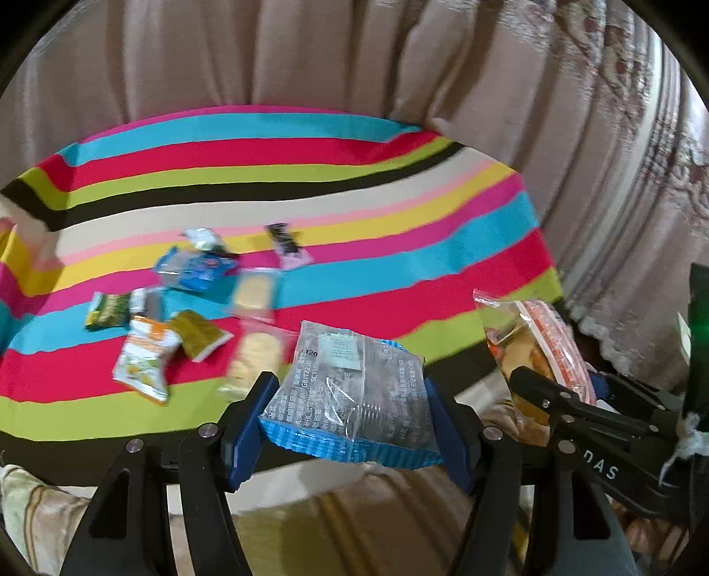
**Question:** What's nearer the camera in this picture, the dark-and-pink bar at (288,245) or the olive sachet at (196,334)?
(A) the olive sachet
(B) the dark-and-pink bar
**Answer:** A

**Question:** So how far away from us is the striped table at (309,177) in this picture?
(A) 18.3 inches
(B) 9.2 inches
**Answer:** A

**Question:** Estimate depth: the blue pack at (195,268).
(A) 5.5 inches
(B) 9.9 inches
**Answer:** B

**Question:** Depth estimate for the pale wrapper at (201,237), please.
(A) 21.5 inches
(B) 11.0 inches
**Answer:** B

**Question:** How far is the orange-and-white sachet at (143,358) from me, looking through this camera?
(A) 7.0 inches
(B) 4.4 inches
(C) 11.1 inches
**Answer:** A

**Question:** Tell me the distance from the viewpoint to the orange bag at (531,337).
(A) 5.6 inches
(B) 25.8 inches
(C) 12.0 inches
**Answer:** A

